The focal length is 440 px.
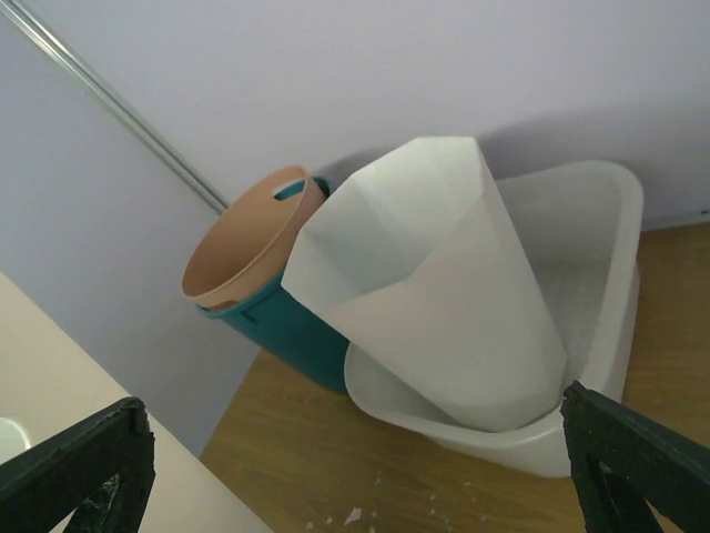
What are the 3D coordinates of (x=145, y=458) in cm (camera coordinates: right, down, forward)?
(-4.6, 4.1, 9.3)

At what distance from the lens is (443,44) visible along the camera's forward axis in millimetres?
504

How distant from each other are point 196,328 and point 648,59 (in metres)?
0.85

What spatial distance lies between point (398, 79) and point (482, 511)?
52.0 centimetres

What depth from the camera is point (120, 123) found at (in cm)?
83.9

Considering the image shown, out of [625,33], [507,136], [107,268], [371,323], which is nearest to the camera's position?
[371,323]

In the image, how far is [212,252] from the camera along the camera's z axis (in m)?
0.64

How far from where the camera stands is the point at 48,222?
0.74 m

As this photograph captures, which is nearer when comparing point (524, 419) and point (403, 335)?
point (403, 335)

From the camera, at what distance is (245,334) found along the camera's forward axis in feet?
1.81

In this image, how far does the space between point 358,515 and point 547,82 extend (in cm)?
56.7

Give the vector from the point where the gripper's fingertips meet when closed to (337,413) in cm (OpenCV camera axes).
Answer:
(-3.0, 19.5, 58.4)

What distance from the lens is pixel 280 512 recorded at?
0.62 m

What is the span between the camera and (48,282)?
726 millimetres

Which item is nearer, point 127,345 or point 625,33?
point 625,33

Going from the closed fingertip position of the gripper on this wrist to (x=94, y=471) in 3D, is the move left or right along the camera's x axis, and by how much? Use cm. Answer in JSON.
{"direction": "left", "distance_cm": 4.7}

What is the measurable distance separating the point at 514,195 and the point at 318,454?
464 mm

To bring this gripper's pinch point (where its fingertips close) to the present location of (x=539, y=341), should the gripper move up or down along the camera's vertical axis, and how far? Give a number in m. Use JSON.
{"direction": "down", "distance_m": 0.040}

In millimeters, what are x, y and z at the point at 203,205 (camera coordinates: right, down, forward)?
(-333, -135, 943)

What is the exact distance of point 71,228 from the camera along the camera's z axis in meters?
0.76

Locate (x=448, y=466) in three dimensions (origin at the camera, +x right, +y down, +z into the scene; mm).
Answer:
(109, 235, 512)

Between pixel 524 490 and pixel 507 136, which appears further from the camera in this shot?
pixel 507 136

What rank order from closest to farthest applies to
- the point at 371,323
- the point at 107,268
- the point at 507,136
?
1. the point at 371,323
2. the point at 507,136
3. the point at 107,268

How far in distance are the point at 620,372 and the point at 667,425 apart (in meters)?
0.06

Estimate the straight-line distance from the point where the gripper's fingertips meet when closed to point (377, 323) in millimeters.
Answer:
252

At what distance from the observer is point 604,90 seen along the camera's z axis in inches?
18.65

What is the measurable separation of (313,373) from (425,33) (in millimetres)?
454
